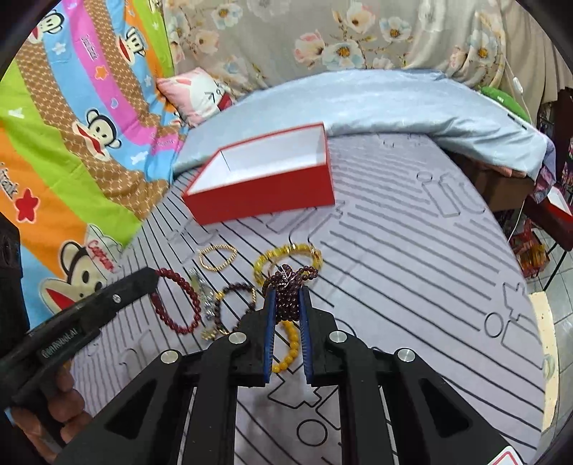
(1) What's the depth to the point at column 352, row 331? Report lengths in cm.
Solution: 18.1
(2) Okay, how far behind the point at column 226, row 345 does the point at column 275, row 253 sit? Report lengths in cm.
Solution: 19.6
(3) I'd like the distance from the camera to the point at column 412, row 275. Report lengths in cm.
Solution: 19.7
